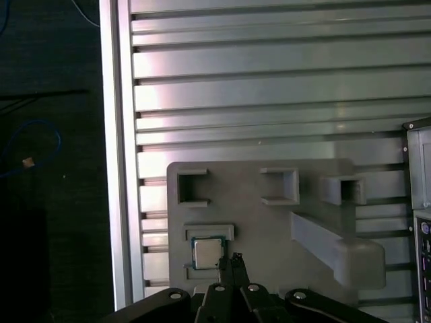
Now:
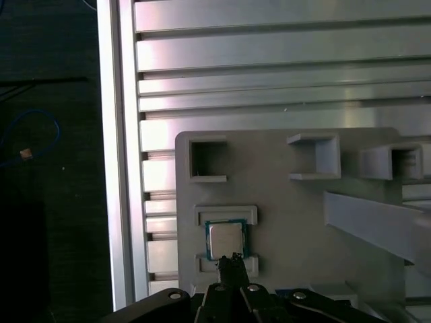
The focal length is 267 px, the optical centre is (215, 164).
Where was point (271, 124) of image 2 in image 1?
[247, 156]
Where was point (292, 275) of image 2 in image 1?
[264, 282]
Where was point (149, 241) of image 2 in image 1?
[145, 253]
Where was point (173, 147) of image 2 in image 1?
[165, 176]
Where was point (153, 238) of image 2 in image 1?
[148, 250]
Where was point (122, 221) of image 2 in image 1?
[122, 236]
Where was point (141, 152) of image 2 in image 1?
[138, 179]
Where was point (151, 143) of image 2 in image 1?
[147, 171]
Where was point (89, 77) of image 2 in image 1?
[91, 89]
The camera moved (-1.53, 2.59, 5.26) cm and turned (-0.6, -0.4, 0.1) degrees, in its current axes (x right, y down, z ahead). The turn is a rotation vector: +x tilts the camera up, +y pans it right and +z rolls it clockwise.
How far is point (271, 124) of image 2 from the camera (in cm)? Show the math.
Same point in image 1: (247, 156)
Lens distortion: small
Without the rotation = (247, 156) rotated by (0.6, 0.4, -0.1) degrees = (249, 153)
Disparity in y = 153 - 124 = 29 px
Pixels from centre = 153 - 164 = -11 px
Depth = (focal length · move down - pixels from centre · move ahead) / disparity = (267 · 2.59 - (-11) · 5.26) / 29 = (691.53 - (-57.86)) / 29 = 749.39 / 29 = 25.8 cm
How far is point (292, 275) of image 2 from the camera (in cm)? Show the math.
Same point in image 1: (264, 282)
Lens distortion: small
Without the rotation = (264, 282) rotated by (0.6, 0.4, -0.1) degrees = (266, 279)
Disparity in x = 266 - 292 = -26 px
Pixels from centre = 266 - 215 = 51 px
Depth = (focal length · move right - pixels from centre · move ahead) / disparity = (267 · (-1.53) - 51 · 5.26) / (-26) = (-408.51 - 268.26) / (-26) = -676.77 / (-26) = 26.0 cm
